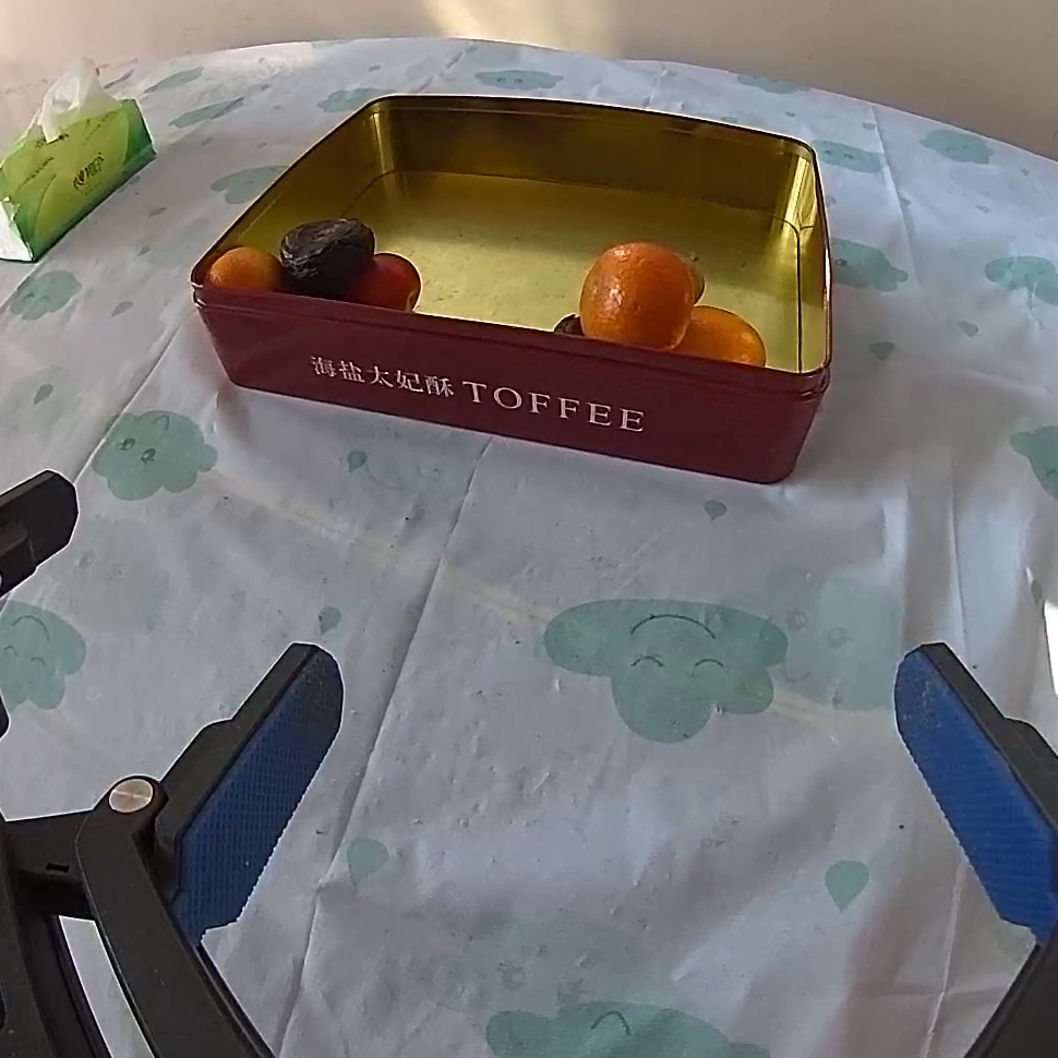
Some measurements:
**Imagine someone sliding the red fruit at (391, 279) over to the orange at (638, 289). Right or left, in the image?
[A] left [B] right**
B

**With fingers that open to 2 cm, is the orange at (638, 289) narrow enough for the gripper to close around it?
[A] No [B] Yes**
A

